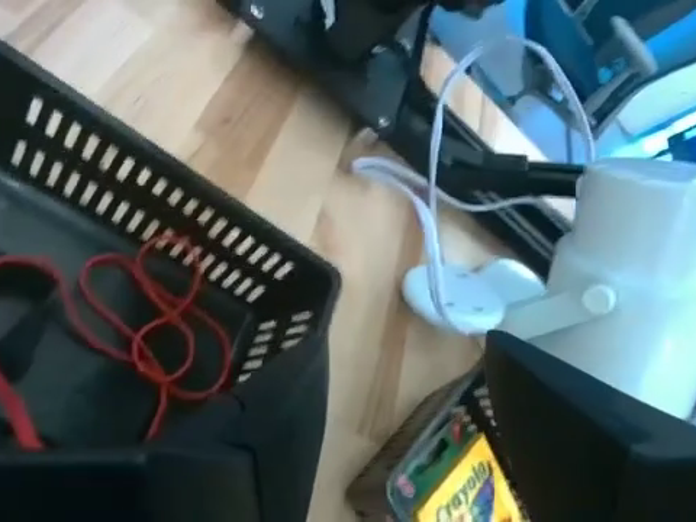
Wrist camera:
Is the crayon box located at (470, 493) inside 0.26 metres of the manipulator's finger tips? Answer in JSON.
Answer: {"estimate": true}
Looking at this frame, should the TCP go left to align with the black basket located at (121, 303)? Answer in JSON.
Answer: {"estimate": true}
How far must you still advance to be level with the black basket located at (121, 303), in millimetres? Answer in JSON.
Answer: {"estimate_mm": 83}
